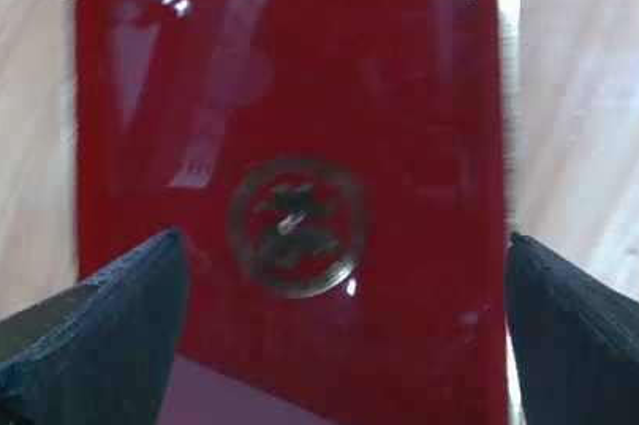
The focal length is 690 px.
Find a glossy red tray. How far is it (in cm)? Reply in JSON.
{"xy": [294, 29], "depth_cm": 26.7}
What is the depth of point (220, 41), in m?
0.27
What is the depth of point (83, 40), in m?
0.27
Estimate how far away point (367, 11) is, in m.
0.26
